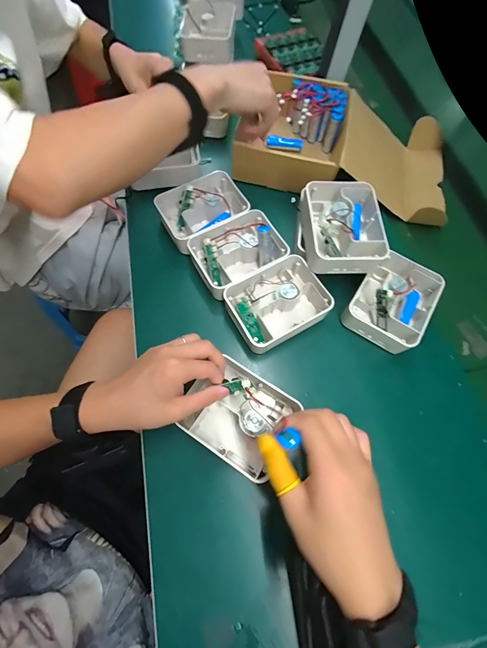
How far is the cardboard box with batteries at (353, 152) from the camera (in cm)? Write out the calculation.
Edges: (232, 145), (444, 197)
Actual size: about 39.8 cm
Size in the image = sqrt((444 - 232)^2 + (197 - 145)^2) = 218 px
Focal length: about 280 px
Depth = focal length * actual size / size in the image = 280 * 39.8 / 218 = 51.1 cm
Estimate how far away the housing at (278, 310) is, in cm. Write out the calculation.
Edges: (235, 325), (318, 279)
Actual size: about 13.7 cm
Size in the image = sqrt((318 - 235)^2 + (325 - 279)^2) = 95 px
Depth = focal length * actual size / size in the image = 280 * 13.7 / 95 = 40.4 cm
